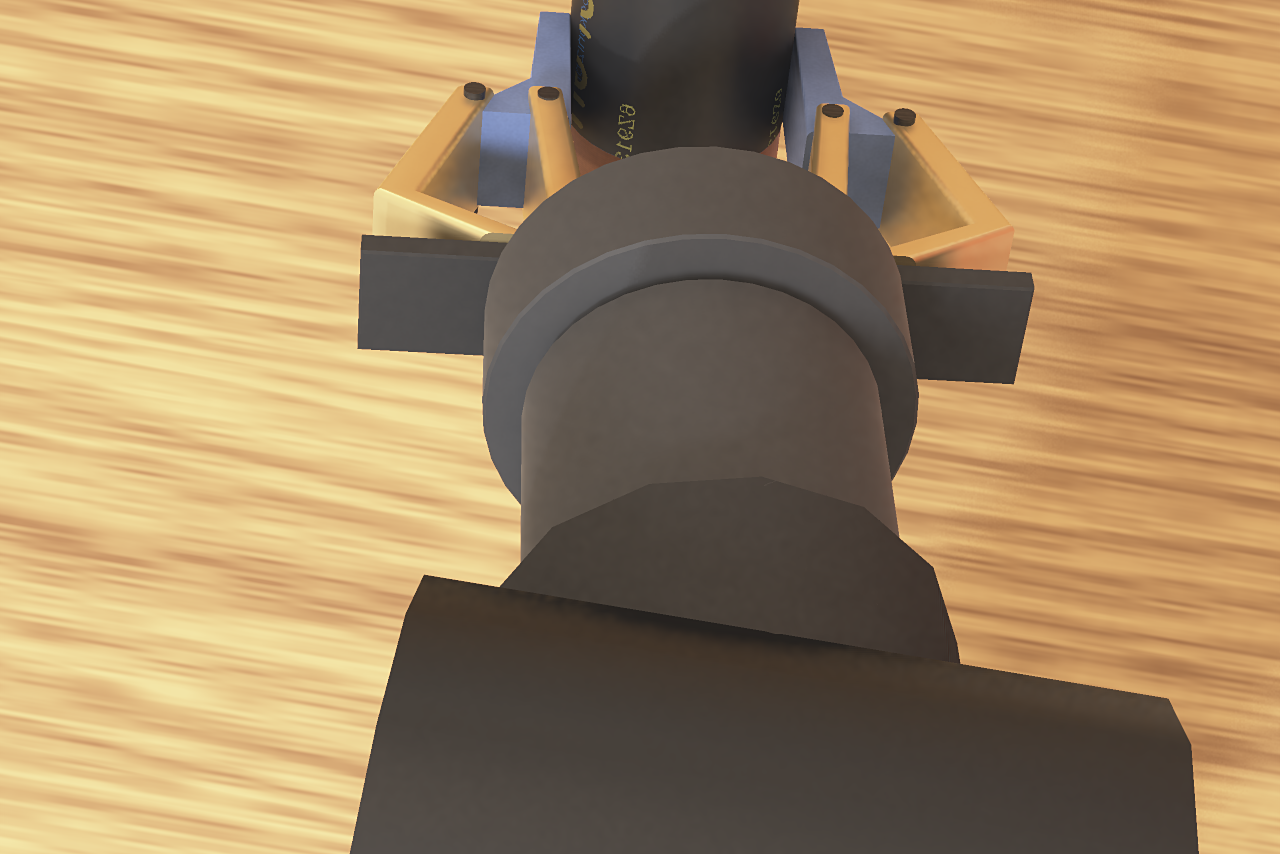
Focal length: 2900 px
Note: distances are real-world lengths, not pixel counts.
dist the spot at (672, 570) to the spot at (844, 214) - 0.113 m.
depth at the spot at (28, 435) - 0.802 m.
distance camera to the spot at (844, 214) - 0.535 m.
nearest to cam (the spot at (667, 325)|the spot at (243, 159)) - The spot at (667, 325).
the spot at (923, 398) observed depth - 0.802 m.
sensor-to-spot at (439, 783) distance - 0.390 m.
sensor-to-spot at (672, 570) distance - 0.446 m.
